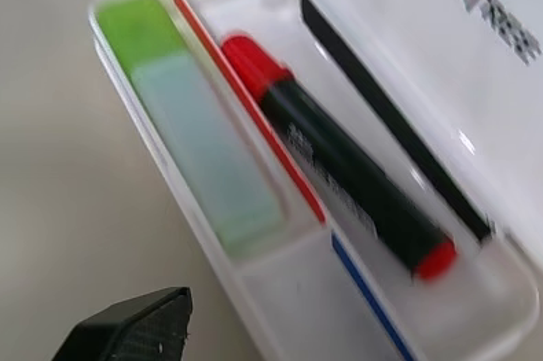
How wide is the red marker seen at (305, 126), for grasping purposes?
1.7 centimeters.

